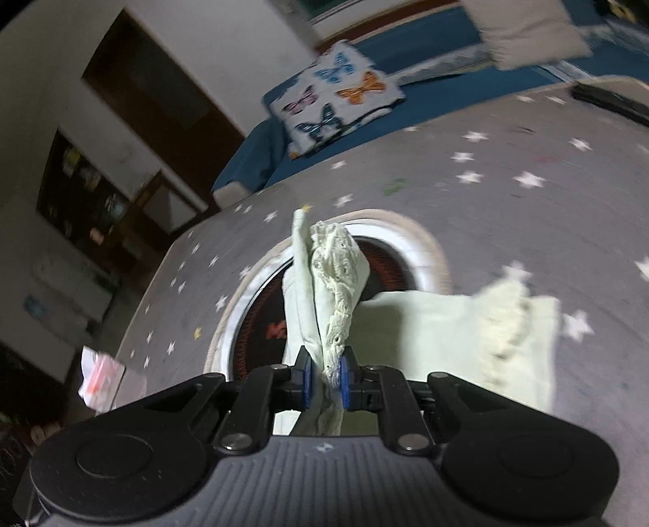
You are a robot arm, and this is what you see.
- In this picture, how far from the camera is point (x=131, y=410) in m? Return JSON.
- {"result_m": 0.06}
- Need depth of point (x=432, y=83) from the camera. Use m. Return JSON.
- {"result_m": 1.28}
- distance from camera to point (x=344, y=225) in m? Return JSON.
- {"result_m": 0.38}
